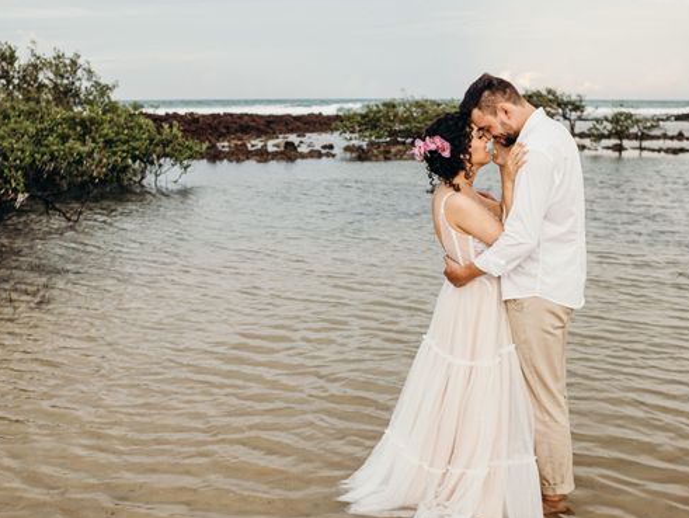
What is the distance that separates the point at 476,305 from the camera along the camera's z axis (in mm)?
5089

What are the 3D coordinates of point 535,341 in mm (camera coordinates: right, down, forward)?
(1275, 553, 4985)

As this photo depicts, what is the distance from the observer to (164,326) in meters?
10.3

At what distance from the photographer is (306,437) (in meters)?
6.83

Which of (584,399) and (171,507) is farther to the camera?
(584,399)

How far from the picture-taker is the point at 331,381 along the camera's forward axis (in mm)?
8214

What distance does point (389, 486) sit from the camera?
5.34 meters

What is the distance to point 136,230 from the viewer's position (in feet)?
58.8

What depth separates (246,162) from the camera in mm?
38356

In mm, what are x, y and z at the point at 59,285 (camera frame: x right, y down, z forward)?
(-4787, 447, 12607)

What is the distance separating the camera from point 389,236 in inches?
691

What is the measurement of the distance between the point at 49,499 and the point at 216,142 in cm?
4490

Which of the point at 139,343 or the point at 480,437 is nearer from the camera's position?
the point at 480,437

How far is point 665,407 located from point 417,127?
39.2m

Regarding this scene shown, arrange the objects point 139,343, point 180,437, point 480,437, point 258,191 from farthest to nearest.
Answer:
point 258,191 > point 139,343 > point 180,437 > point 480,437

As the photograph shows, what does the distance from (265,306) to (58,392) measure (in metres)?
3.83

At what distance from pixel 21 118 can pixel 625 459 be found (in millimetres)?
17568

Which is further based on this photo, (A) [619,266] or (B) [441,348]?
(A) [619,266]

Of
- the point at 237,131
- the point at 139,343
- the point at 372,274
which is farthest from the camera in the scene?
the point at 237,131

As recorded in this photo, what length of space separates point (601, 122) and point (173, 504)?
1850 inches

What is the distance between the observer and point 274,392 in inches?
310

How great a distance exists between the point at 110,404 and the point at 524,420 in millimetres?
4401

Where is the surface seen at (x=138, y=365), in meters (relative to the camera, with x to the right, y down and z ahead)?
(-2.41, 1.25, 8.77)
